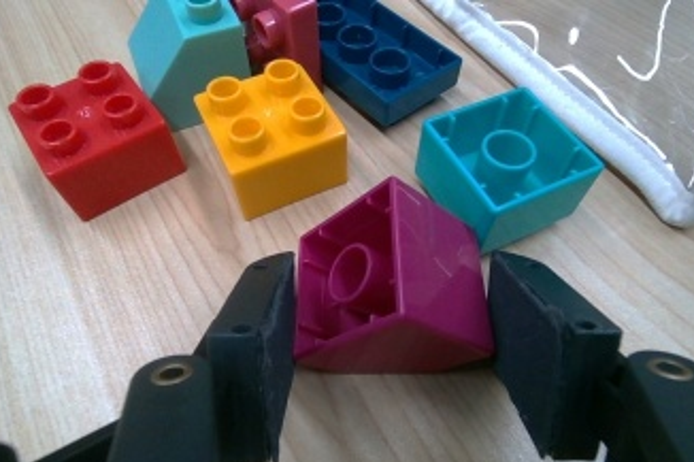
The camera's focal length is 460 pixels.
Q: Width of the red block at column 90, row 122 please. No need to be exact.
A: 0.03 meters
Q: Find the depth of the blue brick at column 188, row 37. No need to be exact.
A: 0.12 meters
